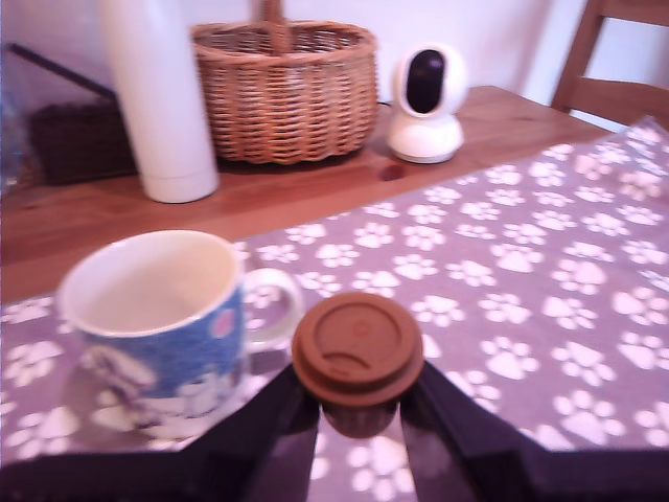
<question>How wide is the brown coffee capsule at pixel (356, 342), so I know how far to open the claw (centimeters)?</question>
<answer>Roughly 2.9 centimeters.</answer>
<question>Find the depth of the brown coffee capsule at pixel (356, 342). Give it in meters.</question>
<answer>Somewhere near 0.109 meters.</answer>
